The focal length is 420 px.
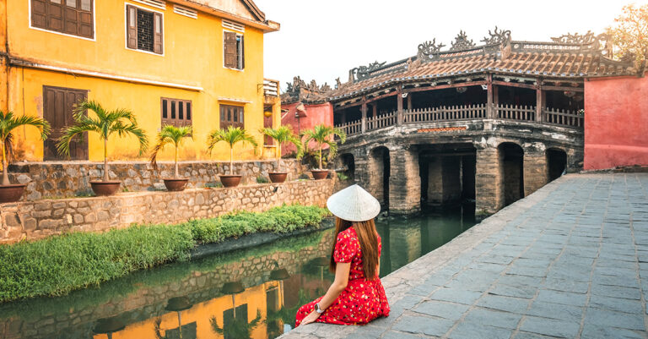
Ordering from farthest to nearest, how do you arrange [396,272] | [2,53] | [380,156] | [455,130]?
[380,156]
[455,130]
[2,53]
[396,272]

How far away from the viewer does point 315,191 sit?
17.1 metres

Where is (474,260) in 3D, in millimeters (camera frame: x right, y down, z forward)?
(1855, 1123, 5195)

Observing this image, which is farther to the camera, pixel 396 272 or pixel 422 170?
pixel 422 170

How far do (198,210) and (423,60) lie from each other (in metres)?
13.1

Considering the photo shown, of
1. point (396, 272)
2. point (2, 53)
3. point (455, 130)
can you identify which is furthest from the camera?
point (455, 130)

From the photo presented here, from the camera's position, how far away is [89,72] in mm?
12148

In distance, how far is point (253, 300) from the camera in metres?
8.38

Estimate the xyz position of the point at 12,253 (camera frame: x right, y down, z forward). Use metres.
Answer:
(-5.91, 1.58, 7.99)

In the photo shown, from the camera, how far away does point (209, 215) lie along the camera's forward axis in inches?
498

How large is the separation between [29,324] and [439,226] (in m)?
14.1

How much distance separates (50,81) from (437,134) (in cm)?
1363

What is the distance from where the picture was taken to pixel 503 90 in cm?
1884

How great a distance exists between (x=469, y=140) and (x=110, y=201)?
1313 centimetres

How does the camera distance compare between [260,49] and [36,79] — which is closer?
[36,79]

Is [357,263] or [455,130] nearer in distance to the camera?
[357,263]

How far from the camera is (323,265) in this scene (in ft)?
36.2

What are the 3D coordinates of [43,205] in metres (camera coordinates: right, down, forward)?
(-6.09, 0.79, 9.16)

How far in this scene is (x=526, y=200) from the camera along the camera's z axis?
32.3 ft

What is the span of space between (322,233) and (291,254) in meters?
3.17

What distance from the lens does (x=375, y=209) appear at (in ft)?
11.1

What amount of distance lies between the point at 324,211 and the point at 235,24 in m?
8.07

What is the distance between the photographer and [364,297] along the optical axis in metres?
3.40
